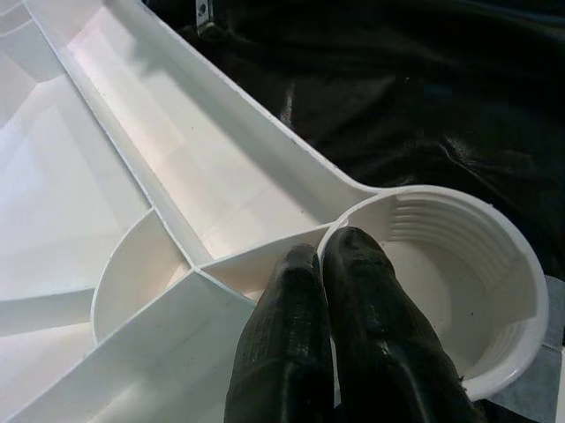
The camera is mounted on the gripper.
**Question:** Work out how far pixel <246, 188> is from the camera's viewpoint. Measure in centimeters.
**Answer:** 15.1

**Question:** Would you say pixel <99, 83> is behind pixel <366, 297>, depth-wise, from the camera's view?
**Answer:** Yes.

**Question:** Compute the depth of pixel <403, 300> in camera coordinates. Measure in centimeters.
**Answer:** 6.5

**Question:** Estimate how far from the lens pixel <211, 170> is. Measure in centimeters.
**Answer:** 16.3

**Question:** Looking at this photo, what's the depth of pixel <495, 343>? Measure in centimeters.
**Answer:** 8.5

**Question:** If you stretched a string from pixel <421, 202> straight to pixel <403, 300>, how long would it be? Measure in centimeters.
**Answer:** 4.1

